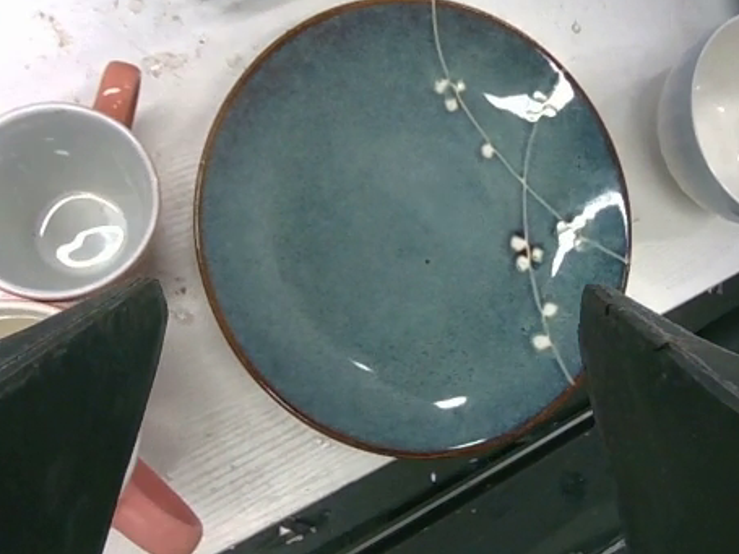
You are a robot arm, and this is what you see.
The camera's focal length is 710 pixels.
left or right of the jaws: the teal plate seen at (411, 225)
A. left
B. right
B
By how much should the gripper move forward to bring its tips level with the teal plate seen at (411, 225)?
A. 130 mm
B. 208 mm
A
